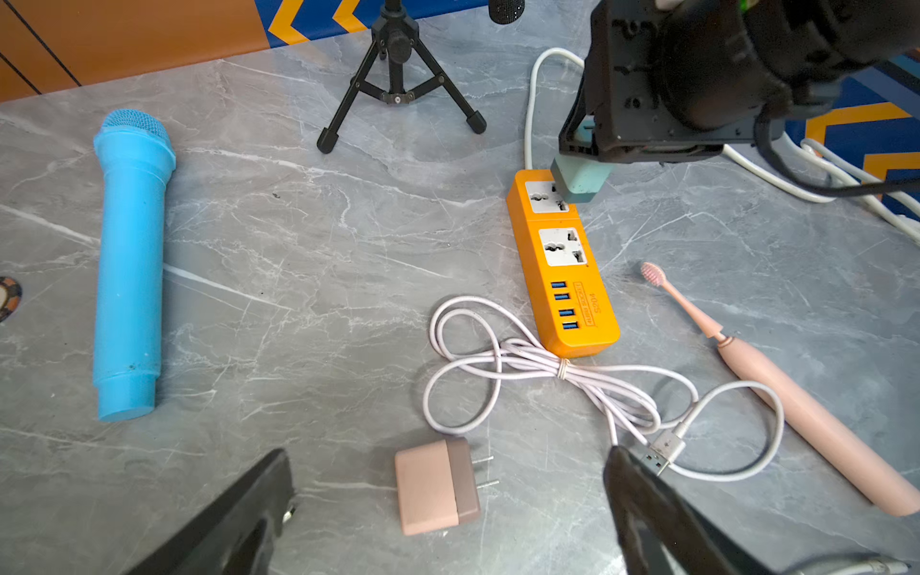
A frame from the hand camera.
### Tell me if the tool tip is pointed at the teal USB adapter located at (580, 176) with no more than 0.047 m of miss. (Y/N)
N

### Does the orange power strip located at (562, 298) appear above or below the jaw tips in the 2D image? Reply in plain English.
The orange power strip located at (562, 298) appears above the jaw tips in the 2D image.

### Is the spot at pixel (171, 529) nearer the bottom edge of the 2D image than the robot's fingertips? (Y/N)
Y.

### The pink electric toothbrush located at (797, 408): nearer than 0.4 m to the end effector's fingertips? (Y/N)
Y

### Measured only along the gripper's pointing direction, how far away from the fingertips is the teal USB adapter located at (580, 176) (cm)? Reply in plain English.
Looking down the gripper's axis, the fingertips are behind the teal USB adapter located at (580, 176) by 18.6 cm.

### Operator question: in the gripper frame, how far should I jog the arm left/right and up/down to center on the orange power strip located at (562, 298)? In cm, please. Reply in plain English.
The in-plane displacement from the gripper axis to the orange power strip located at (562, 298) amounts to 8.5 cm right and 3.4 cm down.

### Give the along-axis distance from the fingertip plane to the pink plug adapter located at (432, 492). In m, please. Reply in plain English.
The along-axis distance from the fingertips to the pink plug adapter located at (432, 492) works out to 0.051 m.

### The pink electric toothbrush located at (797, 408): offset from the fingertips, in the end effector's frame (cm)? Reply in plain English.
In the tool frame, the offset from the fingertips to the pink electric toothbrush located at (797, 408) is 25.7 cm right, 9.8 cm down and 11.0 cm forward.

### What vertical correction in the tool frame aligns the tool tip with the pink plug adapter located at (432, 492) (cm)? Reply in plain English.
For the arm to point straight at the pink plug adapter located at (432, 492), its up/down shift in the tool frame is 9.7 cm down.

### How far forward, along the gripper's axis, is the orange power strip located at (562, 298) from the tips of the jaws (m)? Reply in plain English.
The axial distance from the jaws to the orange power strip located at (562, 298) is 0.151 m.

